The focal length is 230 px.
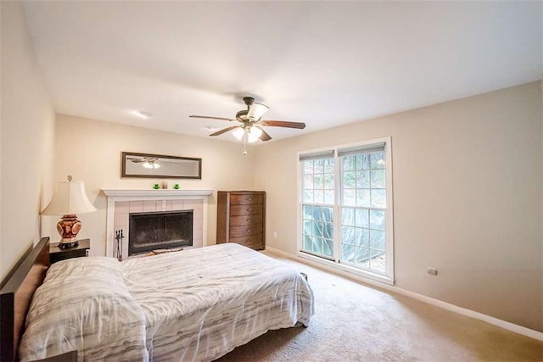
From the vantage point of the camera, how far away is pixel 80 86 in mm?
2414

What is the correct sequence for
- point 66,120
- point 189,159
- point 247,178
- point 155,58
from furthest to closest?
point 247,178, point 189,159, point 66,120, point 155,58

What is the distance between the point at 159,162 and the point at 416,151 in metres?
4.17

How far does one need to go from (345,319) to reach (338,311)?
0.15 m

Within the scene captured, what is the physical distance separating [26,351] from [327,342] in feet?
6.69

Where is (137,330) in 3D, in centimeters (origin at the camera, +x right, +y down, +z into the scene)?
(-77, 87, 133)

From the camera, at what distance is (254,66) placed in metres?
1.97

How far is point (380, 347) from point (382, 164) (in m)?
2.25

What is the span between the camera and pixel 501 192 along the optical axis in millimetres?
2350

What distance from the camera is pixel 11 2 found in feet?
3.87

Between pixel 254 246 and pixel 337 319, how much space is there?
2733 millimetres

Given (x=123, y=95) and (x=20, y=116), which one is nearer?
(x=20, y=116)

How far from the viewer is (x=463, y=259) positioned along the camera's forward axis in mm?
2559

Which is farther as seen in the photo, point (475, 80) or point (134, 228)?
point (134, 228)

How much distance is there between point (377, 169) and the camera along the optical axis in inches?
133

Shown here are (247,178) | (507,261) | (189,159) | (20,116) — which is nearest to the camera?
(20,116)

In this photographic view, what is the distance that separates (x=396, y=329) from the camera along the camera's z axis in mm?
2271

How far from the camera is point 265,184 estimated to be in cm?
526

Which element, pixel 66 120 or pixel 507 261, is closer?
pixel 507 261

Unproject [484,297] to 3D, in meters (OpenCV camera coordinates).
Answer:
(2.25, 1.23, 2.41)

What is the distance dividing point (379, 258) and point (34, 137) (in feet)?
13.5

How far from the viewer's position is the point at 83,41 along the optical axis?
5.51 ft

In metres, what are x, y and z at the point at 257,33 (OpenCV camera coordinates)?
(-0.10, -1.01, 1.57)
